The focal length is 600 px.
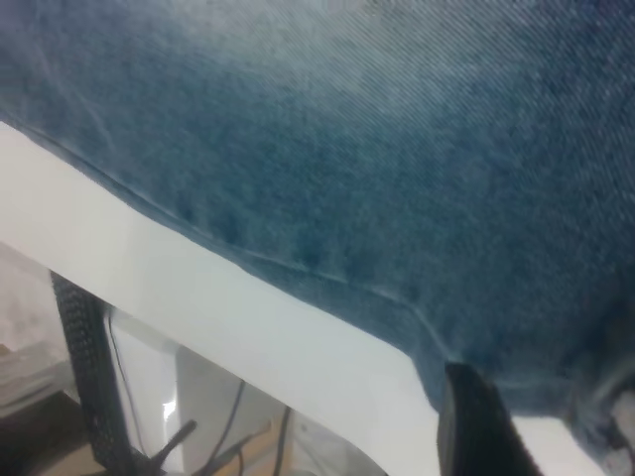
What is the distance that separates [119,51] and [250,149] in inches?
2.48

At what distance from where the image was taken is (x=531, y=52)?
0.384 feet

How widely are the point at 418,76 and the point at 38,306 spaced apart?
1.188 m

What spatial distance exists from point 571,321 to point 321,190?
0.068 metres

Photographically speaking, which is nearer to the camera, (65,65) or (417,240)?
(417,240)

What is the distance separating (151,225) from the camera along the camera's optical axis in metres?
0.241

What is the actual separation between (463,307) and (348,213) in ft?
0.123

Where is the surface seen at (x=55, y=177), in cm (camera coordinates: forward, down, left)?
(29.6, -3.2, 12.5)

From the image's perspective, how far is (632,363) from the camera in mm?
117

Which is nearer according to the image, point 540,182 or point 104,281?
point 540,182

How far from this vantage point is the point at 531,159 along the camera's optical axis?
119 millimetres

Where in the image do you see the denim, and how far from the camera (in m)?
(397, 150), 0.141 m

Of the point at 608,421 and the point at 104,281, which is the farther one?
the point at 104,281

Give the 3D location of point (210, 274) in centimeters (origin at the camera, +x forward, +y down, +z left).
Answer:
(22.5, 1.2, 3.8)

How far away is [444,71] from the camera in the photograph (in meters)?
0.129

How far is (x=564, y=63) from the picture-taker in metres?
0.114

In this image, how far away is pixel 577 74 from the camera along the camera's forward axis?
0.369 ft

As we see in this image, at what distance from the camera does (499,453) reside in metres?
0.090
